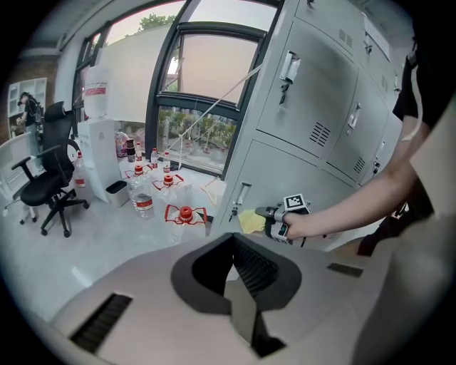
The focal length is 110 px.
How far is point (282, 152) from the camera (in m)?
0.318
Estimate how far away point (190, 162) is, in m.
1.184
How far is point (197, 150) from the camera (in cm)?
115.1
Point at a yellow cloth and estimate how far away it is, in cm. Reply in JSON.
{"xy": [252, 222], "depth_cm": 40.5}
